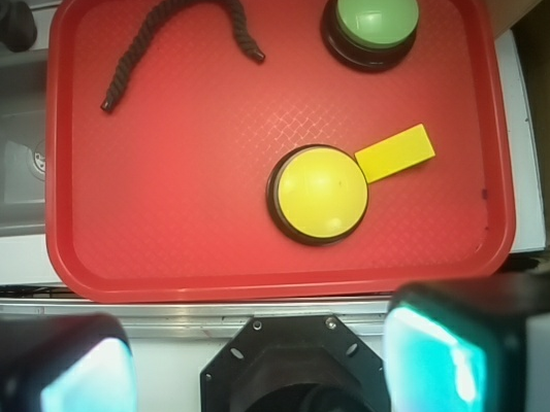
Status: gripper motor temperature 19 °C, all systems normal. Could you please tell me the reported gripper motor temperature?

19 °C

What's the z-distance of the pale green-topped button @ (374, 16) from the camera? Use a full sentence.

Measured from the camera, the pale green-topped button @ (374, 16) is 291 millimetres away.

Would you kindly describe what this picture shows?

A red tray holds a dark twisted rope, a green-topped button, a yellow button and a yellow block, with parts of a gripper visible along the bottom edge.

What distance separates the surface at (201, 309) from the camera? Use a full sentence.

The surface at (201, 309) lies at roughly 297 millimetres from the camera.

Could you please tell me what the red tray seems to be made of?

It seems to be made of plastic.

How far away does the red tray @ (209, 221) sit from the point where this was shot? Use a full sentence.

The camera's distance to the red tray @ (209, 221) comes out to 306 millimetres.

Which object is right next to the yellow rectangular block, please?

The round yellow button.

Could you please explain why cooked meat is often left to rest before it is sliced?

Resting helps the meat keep more of its juices when it is cut.

